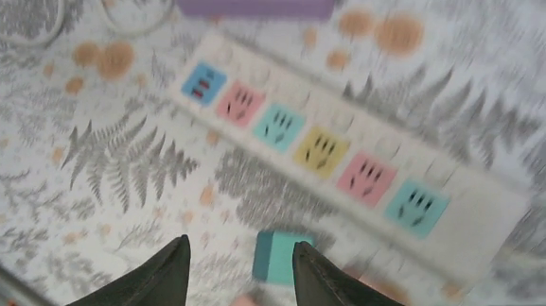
[request] What forward advance puts the fingertips level with the white socket strip at (338,164) (m)?
[reply] Close to 0.131m.
[request] Does the white socket strip at (338,164) lie on the left-hand or right-hand side of the gripper?
[reply] It's right for the white socket strip at (338,164).
